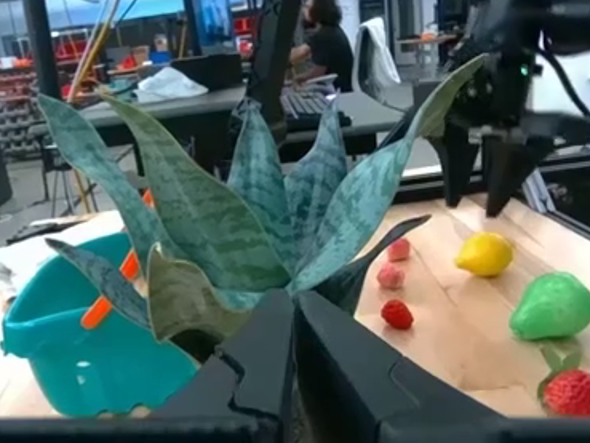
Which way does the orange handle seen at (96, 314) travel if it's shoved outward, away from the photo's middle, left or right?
Left.

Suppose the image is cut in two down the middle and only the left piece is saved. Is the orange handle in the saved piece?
Yes.

